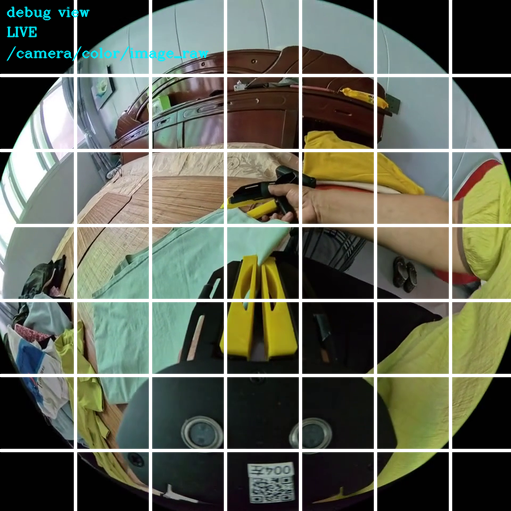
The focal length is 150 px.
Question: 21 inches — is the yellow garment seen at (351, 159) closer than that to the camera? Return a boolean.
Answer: False

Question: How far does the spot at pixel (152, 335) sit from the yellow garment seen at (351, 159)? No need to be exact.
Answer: 52 inches

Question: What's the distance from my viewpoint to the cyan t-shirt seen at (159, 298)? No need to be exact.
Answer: 20 inches

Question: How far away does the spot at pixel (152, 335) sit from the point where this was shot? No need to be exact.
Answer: 17 inches

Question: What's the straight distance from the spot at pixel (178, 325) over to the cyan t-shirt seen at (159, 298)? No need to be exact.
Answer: 6 inches

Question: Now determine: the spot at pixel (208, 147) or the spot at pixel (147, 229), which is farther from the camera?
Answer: The spot at pixel (208, 147)

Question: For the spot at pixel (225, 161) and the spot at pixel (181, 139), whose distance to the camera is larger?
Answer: The spot at pixel (181, 139)

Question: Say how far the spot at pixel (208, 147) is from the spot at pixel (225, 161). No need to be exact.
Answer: 12 inches

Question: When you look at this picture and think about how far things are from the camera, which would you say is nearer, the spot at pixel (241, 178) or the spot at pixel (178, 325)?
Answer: The spot at pixel (178, 325)

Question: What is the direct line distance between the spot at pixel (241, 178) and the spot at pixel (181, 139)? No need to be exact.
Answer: 43 inches

